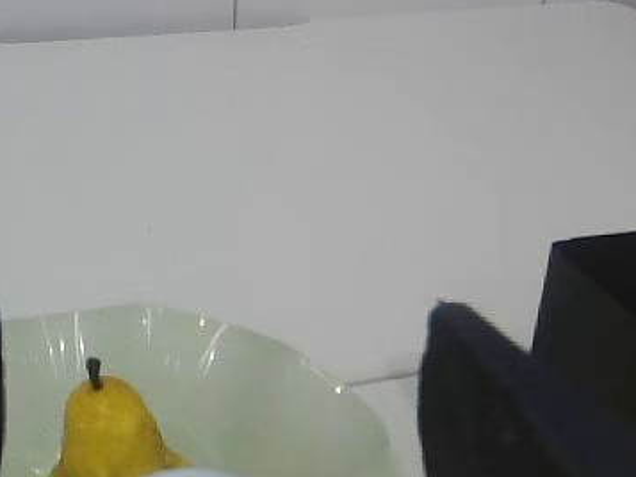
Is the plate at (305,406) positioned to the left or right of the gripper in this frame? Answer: Right.
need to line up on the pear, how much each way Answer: Left by 4 centimeters; down by 12 centimeters.
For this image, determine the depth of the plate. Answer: ~36 centimeters.
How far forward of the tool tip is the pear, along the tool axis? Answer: ~13 centimeters.
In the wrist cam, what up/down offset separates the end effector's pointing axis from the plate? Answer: Down by 16 centimeters.
